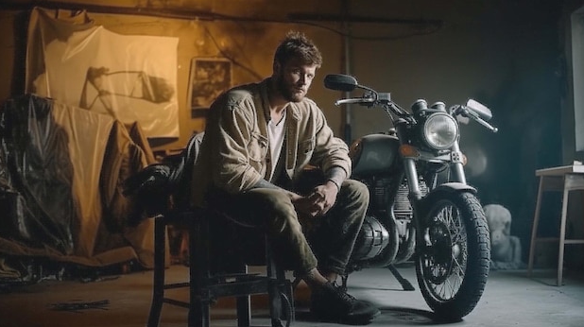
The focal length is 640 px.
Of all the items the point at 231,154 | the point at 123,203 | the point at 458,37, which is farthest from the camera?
the point at 458,37

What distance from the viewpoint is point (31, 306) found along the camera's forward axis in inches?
136

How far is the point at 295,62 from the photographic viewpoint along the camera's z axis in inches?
104

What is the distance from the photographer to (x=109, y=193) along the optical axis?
5283 mm

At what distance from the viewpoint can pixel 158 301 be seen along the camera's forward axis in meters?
2.66

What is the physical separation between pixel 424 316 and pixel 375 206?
2.03ft

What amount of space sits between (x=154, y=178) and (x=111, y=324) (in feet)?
2.56

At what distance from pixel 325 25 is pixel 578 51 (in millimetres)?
2270

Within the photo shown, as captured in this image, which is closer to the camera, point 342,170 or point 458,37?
point 342,170

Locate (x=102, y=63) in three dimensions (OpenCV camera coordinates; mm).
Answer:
(-1708, -899, 5753)

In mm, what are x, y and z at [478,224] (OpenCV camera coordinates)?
(805, 263, 2749)

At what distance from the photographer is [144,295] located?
12.7 ft

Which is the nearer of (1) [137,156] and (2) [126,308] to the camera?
(2) [126,308]

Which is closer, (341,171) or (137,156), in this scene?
(341,171)

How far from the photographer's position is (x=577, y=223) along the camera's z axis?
5.17m

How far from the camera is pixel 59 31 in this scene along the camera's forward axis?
18.6 feet

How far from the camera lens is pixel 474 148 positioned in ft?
19.8

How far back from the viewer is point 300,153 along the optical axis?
9.34 feet

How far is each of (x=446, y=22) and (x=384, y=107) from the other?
10.8 ft

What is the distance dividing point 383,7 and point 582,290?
3417 mm

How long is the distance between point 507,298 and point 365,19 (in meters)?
3.42

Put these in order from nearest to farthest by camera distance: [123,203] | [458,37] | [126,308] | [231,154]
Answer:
[231,154], [126,308], [123,203], [458,37]

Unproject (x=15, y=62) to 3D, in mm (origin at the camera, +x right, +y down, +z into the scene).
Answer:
(-2470, -899, 5704)
